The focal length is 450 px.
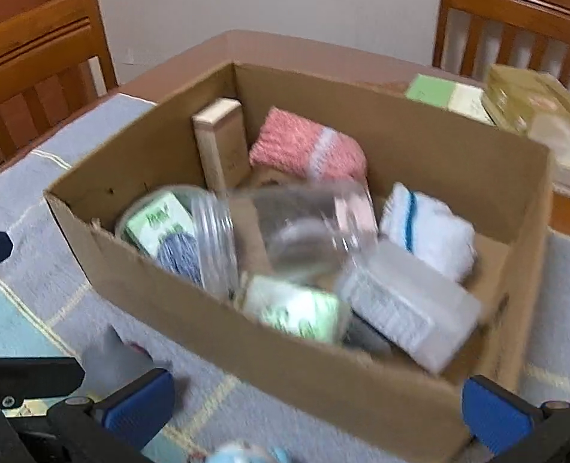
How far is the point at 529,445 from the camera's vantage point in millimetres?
65

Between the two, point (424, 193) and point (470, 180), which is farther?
point (424, 193)

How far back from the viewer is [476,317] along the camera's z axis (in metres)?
0.239

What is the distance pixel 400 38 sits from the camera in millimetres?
1147

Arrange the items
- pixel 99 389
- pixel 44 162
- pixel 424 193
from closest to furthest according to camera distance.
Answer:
pixel 99 389 → pixel 424 193 → pixel 44 162

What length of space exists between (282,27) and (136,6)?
28.36 inches

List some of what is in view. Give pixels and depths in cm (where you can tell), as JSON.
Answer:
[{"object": "box", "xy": [312, 359], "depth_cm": 18.6}, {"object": "clear jar", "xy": [300, 227]}, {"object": "carton", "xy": [222, 144], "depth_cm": 37.7}, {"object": "flat clear plastic case", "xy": [408, 305]}, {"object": "pink cloth", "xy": [309, 150], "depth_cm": 32.4}]

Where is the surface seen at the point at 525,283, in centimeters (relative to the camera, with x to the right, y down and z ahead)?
(12.4, 2.5, 20.6)

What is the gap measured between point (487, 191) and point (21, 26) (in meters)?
0.838

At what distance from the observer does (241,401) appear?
0.267 meters

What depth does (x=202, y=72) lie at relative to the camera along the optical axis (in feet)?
2.076

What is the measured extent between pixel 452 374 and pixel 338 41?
3.944 feet

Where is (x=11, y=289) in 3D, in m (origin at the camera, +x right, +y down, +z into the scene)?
(-0.246, 0.045, 0.342)

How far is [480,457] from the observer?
0.743 feet

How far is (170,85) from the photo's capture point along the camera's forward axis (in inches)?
23.83

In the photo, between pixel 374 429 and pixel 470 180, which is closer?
pixel 374 429

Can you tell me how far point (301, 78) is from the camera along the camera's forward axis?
1.185 ft

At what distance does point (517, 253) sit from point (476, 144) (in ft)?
0.288
